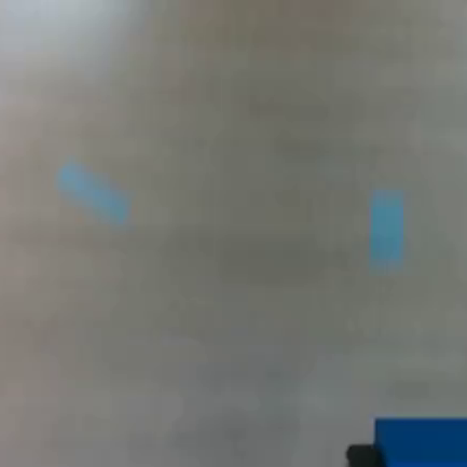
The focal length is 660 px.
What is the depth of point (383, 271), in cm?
22.0
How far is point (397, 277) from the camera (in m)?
0.221
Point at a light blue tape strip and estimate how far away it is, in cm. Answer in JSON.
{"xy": [78, 183], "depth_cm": 20.7}
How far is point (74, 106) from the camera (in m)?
0.200
